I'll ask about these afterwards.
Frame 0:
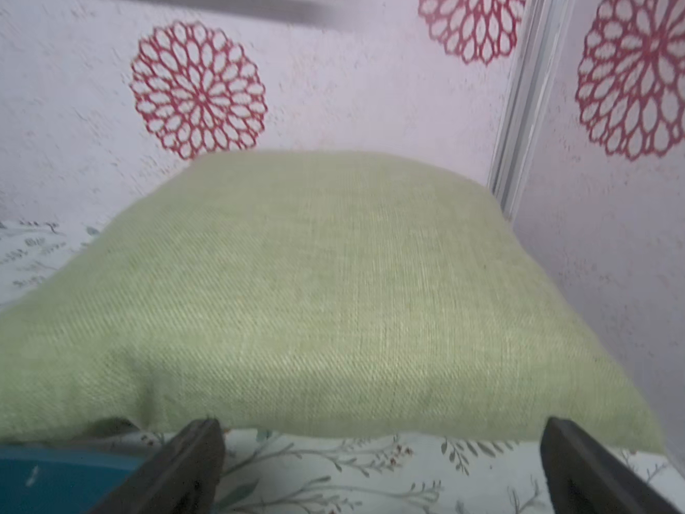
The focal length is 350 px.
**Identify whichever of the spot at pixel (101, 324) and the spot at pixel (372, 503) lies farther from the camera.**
My answer is the spot at pixel (372, 503).

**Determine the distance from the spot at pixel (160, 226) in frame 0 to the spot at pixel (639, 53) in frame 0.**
About 46.8 cm.

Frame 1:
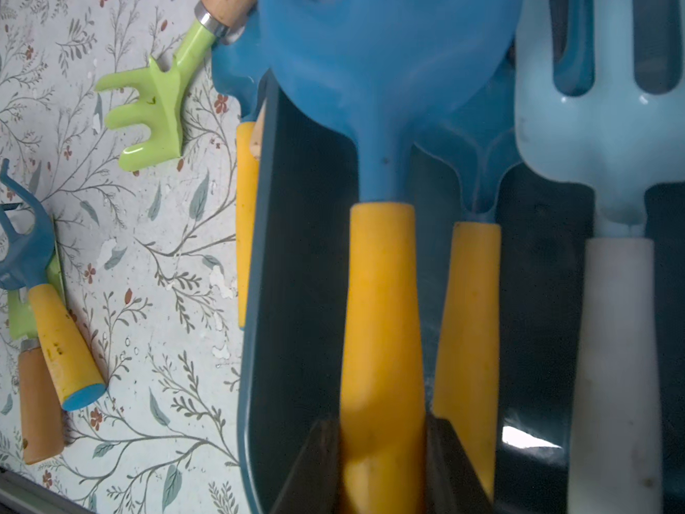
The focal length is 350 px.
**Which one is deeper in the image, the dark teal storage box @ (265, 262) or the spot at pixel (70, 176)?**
It would be the spot at pixel (70, 176).

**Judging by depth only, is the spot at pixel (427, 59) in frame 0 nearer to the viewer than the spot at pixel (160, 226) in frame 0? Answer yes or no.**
no

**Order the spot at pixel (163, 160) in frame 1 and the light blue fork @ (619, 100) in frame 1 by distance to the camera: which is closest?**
The light blue fork @ (619, 100) in frame 1 is nearer the lens.

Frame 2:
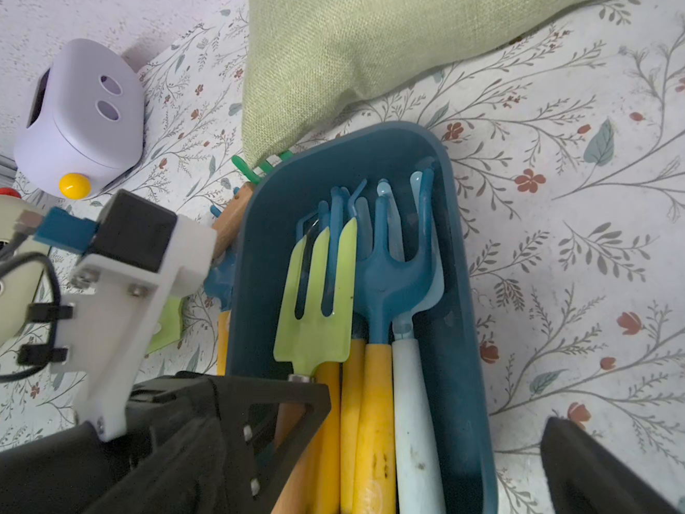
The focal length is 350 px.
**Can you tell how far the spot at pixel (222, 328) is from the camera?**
Estimated at 31.8 cm.

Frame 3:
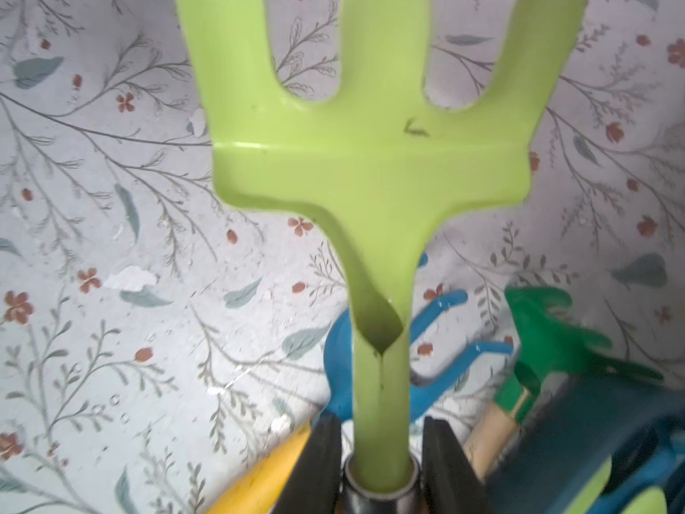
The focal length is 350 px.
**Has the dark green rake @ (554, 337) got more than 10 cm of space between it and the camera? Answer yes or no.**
yes

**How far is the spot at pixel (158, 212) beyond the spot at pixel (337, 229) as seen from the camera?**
The gap is 15.0 cm.

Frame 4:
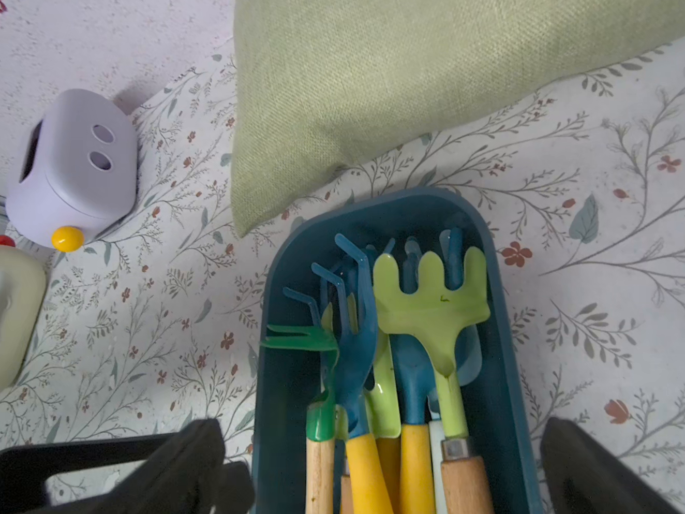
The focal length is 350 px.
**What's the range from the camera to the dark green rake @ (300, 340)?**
It's about 24.3 cm away.

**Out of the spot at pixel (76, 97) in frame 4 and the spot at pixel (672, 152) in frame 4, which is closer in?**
the spot at pixel (672, 152) in frame 4

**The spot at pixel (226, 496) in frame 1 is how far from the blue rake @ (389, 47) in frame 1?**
Estimated: 24.0 cm.

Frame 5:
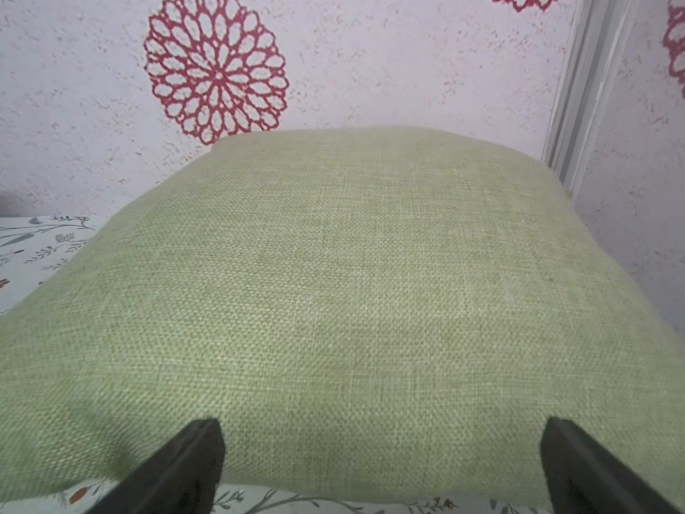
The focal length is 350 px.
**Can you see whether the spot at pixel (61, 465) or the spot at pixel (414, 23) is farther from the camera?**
The spot at pixel (414, 23) is farther.

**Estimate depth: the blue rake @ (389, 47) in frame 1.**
The depth is 8.7 cm.

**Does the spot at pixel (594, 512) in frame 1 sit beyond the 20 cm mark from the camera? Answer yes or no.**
no

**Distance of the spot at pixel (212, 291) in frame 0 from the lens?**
Estimated at 19.5 cm.

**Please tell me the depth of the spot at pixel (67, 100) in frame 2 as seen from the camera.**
The depth is 45.6 cm.

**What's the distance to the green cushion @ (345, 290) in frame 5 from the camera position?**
16.7 cm or so.

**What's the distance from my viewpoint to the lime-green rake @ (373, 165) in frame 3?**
Roughly 7.5 cm from the viewpoint.

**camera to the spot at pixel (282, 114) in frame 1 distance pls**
Estimated at 11.6 cm.

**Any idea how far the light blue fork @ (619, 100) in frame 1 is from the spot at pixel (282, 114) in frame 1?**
About 11.0 cm apart.

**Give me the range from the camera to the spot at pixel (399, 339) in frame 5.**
Approximately 15.2 cm.

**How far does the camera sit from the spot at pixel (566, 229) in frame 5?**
About 20.4 cm from the camera.

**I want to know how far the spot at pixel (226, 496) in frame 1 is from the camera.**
Depth: 22.1 cm.

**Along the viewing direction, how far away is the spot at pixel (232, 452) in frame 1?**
21.8 cm or so.

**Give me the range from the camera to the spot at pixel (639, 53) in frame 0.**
32.1 cm from the camera.

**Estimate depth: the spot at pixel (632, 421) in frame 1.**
I'd estimate 8.6 cm.

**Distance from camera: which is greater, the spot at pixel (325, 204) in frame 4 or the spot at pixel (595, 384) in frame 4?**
Probably the spot at pixel (325, 204) in frame 4.

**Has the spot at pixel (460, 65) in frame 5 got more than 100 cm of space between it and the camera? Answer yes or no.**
no

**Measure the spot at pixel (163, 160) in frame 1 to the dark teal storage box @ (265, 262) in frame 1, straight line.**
About 16.9 cm apart.

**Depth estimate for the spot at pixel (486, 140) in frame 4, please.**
Somewhere near 27.4 cm.

